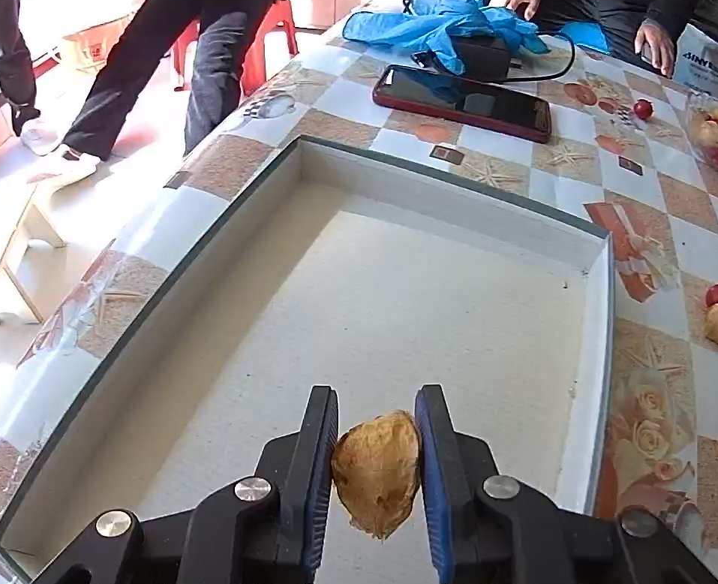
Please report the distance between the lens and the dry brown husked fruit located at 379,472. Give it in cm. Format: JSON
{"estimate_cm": 9.7}
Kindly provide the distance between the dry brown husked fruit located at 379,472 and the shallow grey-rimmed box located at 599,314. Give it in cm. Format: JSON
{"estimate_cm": 17.8}
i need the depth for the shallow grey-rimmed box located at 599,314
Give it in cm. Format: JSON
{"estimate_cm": 22.2}
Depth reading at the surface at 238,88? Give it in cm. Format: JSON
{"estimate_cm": 112.4}
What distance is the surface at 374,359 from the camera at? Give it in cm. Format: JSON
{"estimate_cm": 22.3}
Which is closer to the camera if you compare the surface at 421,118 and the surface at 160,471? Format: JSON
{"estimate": "surface at 160,471"}
